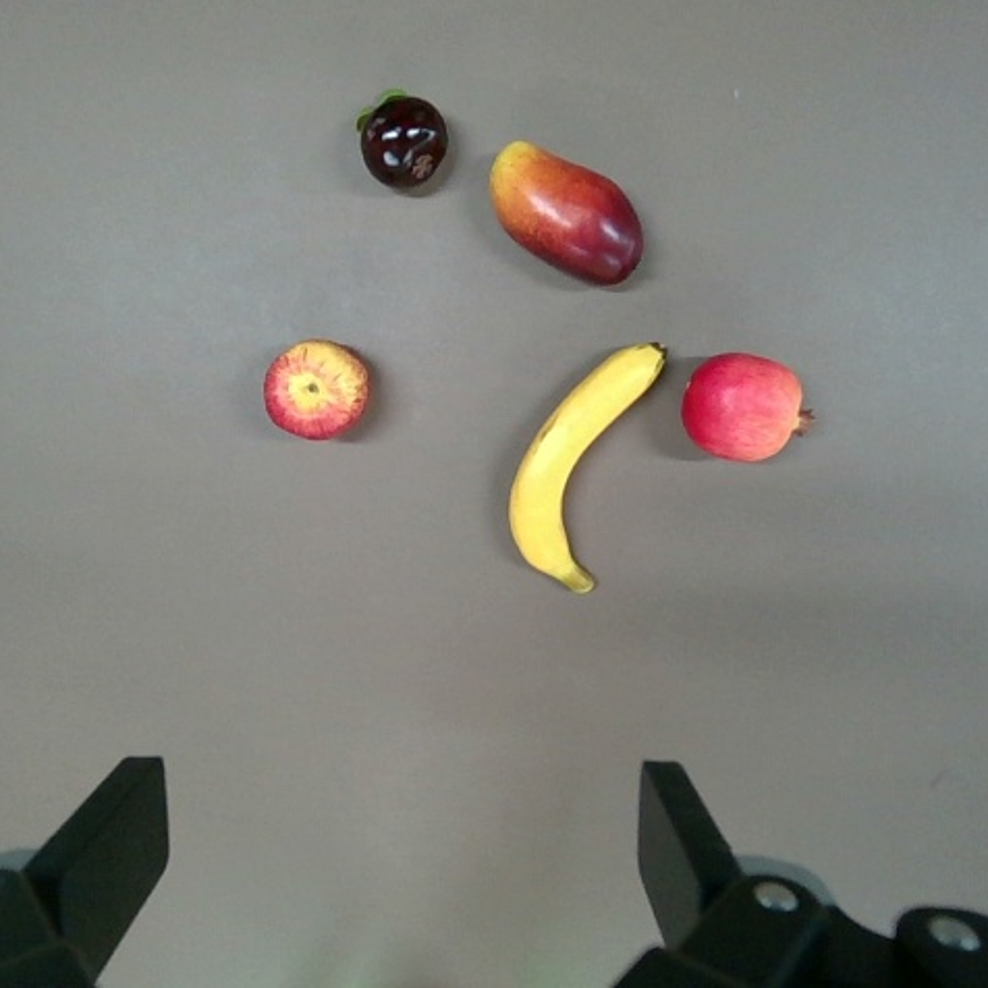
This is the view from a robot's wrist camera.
1. Looking at a transparency of this image from its reverse side, is the apple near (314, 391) to the left or right?
Right.
2. If a text caption were centered exactly between the apple and the banana, on which side of the caption would the banana be: right or left?
Right.
